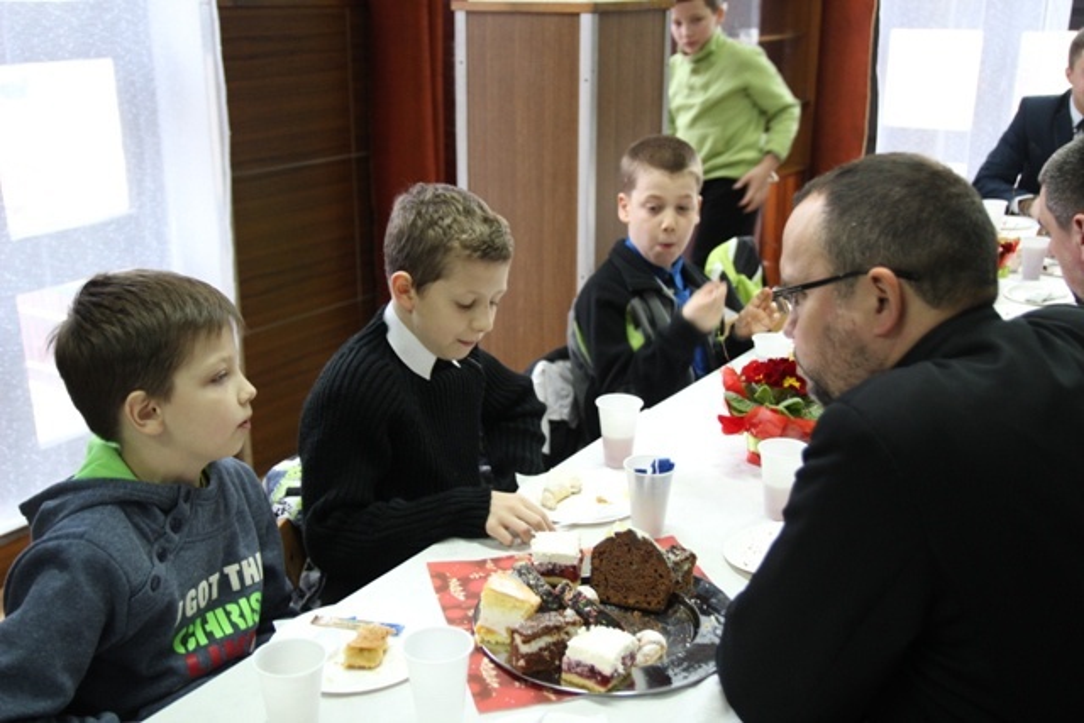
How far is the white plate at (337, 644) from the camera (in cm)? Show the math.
Opposite edges: (276, 634), (404, 634)
True size ≈ 16.2 cm
Size in the image = 404 − 276 = 128 px
Focal length ≈ 1090 px
Depth = focal length × true size ÷ size in the image = 1090 × 16.2 ÷ 128 = 138.0 cm
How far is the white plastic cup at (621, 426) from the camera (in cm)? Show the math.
Opposite edges: (618, 393), (618, 468)
True size ≈ 14.2 cm
Size in the image = 468 − 393 = 75 px
Depth = focal length × true size ÷ size in the image = 1090 × 14.2 ÷ 75 = 206.4 cm
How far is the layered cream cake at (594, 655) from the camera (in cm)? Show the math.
Opposite edges: (561, 658), (636, 658)
True size ≈ 9.1 cm
Size in the image = 636 − 561 = 75 px
Depth = focal length × true size ÷ size in the image = 1090 × 9.1 ÷ 75 = 132.3 cm
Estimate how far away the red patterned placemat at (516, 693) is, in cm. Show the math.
Opposite edges: (428, 569), (676, 542)
True size ≈ 34.6 cm
Size in the image = √((676 − 428)² + (569 − 542)²) = 249 px
Depth = focal length × true size ÷ size in the image = 1090 × 34.6 ÷ 249 = 151.5 cm
